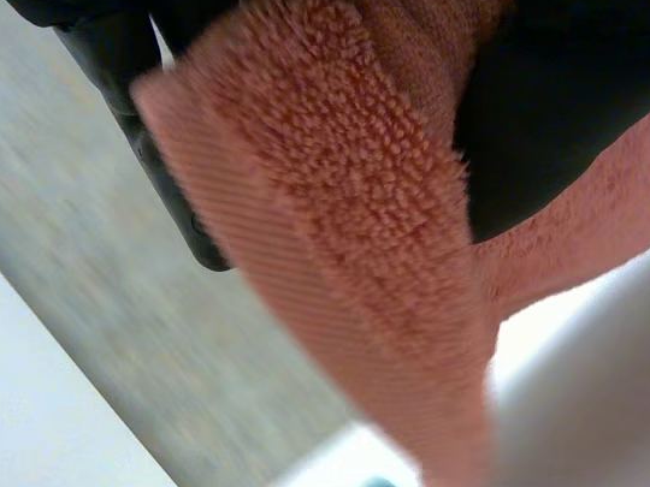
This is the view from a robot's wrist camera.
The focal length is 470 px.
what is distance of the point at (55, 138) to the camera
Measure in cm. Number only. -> 62.2
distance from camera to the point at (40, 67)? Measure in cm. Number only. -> 62.0
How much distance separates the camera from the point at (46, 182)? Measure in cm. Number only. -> 62.3
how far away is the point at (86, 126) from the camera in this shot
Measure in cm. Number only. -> 62.3
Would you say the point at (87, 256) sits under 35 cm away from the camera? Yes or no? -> No
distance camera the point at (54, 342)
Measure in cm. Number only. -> 64.4
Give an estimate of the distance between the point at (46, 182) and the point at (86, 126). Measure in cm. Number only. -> 8.8
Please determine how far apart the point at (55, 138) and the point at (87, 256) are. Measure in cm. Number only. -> 15.5
